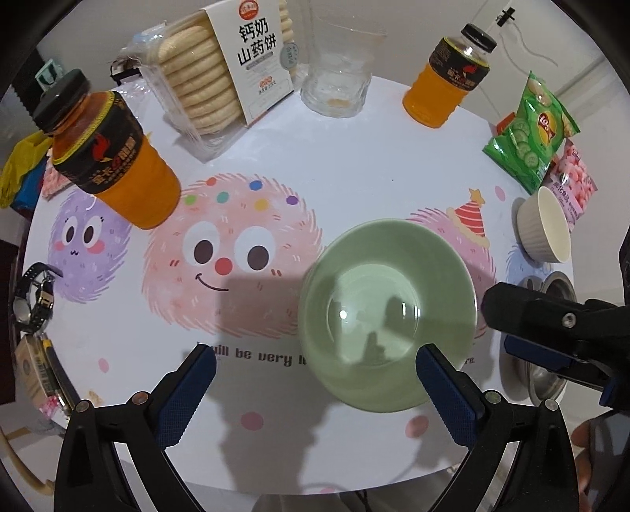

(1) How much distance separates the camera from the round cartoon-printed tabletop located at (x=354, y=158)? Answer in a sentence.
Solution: The depth at the round cartoon-printed tabletop located at (x=354, y=158) is 237 millimeters.
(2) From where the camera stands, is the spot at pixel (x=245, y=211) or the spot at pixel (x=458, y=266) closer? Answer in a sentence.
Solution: Checking the spot at pixel (x=245, y=211) against the spot at pixel (x=458, y=266), the one with less depth is the spot at pixel (x=458, y=266).
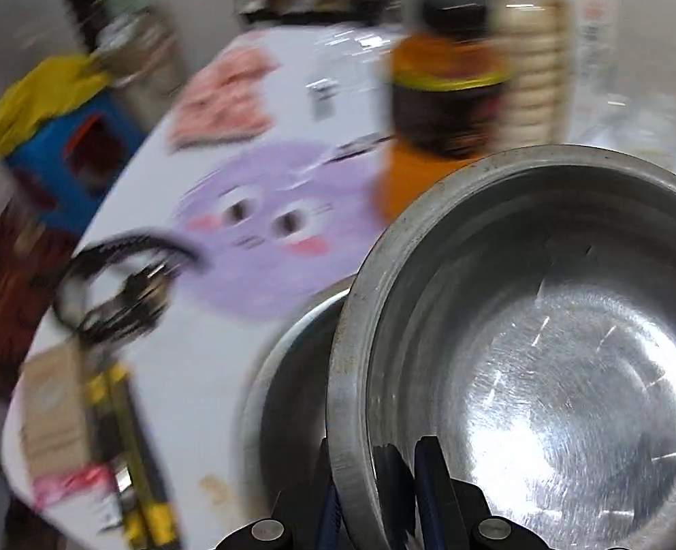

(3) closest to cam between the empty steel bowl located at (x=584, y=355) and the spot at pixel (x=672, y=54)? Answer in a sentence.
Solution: When the empty steel bowl located at (x=584, y=355) and the spot at pixel (x=672, y=54) are compared by distance to the camera, the closer is the empty steel bowl located at (x=584, y=355).
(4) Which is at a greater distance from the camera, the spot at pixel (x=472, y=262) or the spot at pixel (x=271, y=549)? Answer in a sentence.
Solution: Of the spot at pixel (x=472, y=262) and the spot at pixel (x=271, y=549), the camera is farther from the spot at pixel (x=472, y=262).
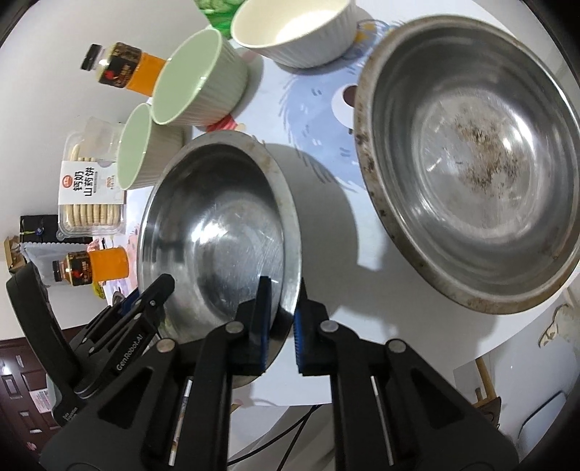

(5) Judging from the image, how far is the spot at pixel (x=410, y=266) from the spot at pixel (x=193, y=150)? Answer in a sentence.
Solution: The distance separating the spot at pixel (x=410, y=266) and the spot at pixel (x=193, y=150) is roughly 174 millimeters.
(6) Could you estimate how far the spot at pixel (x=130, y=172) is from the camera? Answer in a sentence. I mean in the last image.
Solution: The depth of the spot at pixel (x=130, y=172) is 250 millimeters.
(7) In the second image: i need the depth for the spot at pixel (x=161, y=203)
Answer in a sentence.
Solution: The depth at the spot at pixel (x=161, y=203) is 334 millimeters.
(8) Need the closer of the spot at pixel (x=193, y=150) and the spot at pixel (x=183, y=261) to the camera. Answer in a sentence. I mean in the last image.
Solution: Of the spot at pixel (x=183, y=261) and the spot at pixel (x=193, y=150), the one nearer the lens is the spot at pixel (x=193, y=150).
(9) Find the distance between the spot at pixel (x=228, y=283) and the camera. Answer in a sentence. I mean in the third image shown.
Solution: The distance from the camera to the spot at pixel (x=228, y=283) is 170 millimeters.
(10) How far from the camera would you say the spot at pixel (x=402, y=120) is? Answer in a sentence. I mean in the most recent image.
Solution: Measured from the camera, the spot at pixel (x=402, y=120) is 110 millimeters away.
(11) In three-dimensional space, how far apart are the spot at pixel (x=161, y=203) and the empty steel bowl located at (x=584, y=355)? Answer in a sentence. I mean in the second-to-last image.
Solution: Measured in 3D, the distance from the spot at pixel (x=161, y=203) to the empty steel bowl located at (x=584, y=355) is 326 millimeters.
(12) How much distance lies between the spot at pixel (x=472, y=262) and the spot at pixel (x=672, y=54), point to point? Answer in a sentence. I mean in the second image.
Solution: Measured point to point, the spot at pixel (x=472, y=262) and the spot at pixel (x=672, y=54) are 1056 millimeters apart.
